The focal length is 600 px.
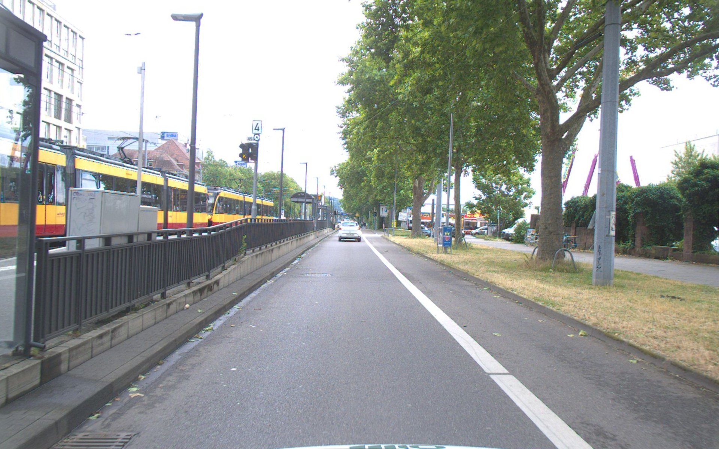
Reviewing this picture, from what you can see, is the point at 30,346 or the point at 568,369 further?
the point at 568,369

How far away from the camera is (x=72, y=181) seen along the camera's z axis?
23383mm

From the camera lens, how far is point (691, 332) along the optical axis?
27.6ft

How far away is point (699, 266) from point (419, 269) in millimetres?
11609

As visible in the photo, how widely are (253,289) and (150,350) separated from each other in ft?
21.7

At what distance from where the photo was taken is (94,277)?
6271 mm

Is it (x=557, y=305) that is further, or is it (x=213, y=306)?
(x=557, y=305)

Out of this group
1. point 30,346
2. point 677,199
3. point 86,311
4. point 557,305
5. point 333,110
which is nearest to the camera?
point 30,346

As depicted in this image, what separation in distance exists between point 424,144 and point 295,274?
2261 cm

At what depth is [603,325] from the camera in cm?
856

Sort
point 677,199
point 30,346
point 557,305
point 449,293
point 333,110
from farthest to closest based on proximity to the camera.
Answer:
point 333,110 > point 677,199 > point 449,293 > point 557,305 > point 30,346

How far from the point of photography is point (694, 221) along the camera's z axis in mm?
27112

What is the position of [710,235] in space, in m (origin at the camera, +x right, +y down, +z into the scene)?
(15.39, 0.61, 26.99)

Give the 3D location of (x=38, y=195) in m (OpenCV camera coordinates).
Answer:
(-2.73, -0.20, 5.05)

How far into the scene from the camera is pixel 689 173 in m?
27.9

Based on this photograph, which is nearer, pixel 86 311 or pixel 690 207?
pixel 86 311

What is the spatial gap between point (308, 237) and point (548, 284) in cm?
2560

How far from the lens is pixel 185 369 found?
630 centimetres

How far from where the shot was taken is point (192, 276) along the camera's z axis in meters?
10.2

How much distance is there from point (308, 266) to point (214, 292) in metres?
10.1

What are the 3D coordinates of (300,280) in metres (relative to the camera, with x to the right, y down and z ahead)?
(-1.73, 1.52, 16.20)

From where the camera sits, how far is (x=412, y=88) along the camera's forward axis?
24230 mm

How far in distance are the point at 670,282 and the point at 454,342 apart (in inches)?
449
